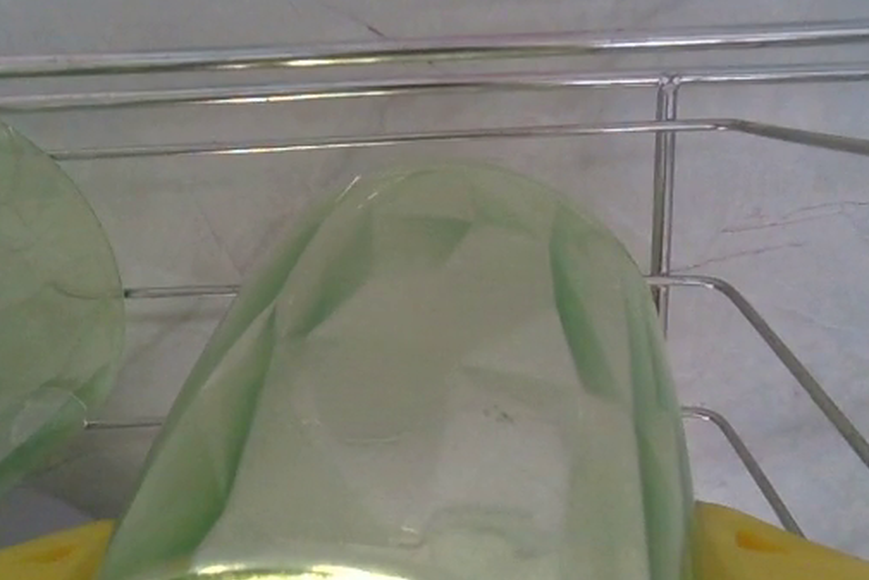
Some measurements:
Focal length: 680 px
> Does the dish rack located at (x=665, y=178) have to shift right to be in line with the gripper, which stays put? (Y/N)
N
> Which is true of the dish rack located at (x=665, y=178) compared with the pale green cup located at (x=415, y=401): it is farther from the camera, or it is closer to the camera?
farther
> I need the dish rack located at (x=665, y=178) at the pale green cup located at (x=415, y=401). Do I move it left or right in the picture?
left
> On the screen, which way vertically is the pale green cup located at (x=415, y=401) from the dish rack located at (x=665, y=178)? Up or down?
down
